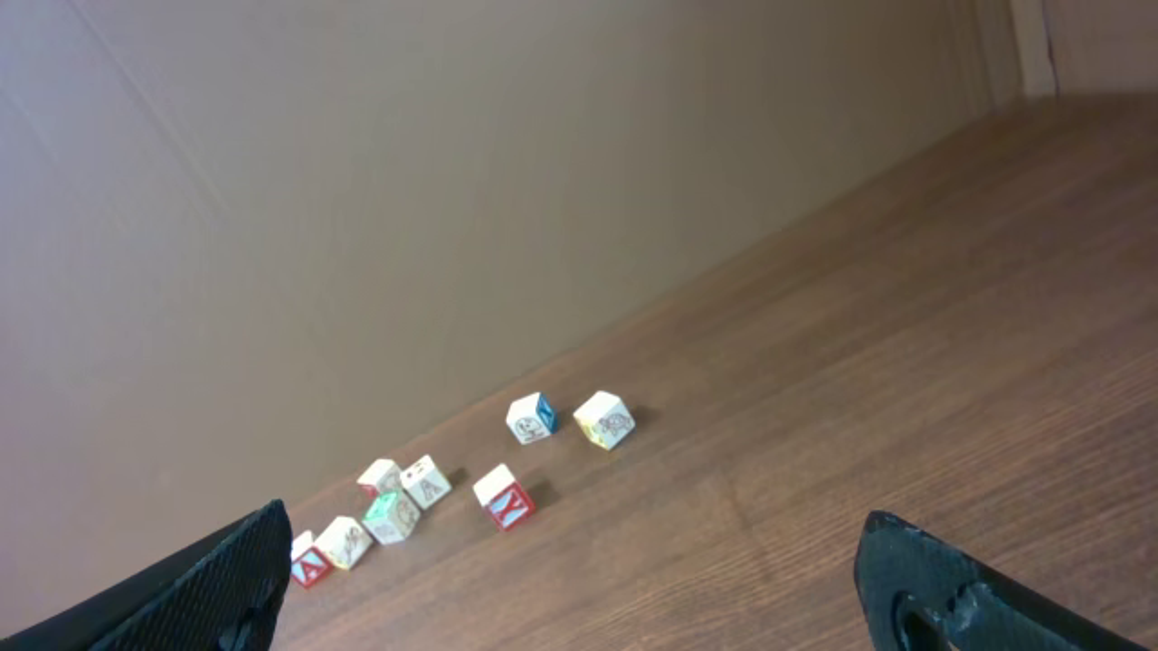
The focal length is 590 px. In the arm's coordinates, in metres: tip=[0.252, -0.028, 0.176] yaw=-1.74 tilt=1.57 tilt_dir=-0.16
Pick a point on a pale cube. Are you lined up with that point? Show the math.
Pale cube: at (532, 422)
Going straight down, the gripper lands: below the image
Gap right in the image: about -0.140 m
Gap up in the image: about 0.357 m
Image right, in the arm's axes = (cos(yaw), sin(yaw)) = (cos(-1.74), sin(-1.74)) = (-0.168, -0.986)
Image up, in the arm's axes = (-sin(yaw), cos(yaw)) = (0.986, -0.168)
Move = gap right * image right + gap up * image up = -0.140 * (-0.168, -0.986) + 0.357 * (0.986, -0.168) = (0.376, 0.078) m
Target = tip + move = (0.252, -0.028) + (0.376, 0.078) = (0.628, 0.050) m
Length of the move = sqrt(0.376^2 + 0.078^2) = 0.384 m
Lined up (within 0.02 m)? 0.384 >= 0.02, so no
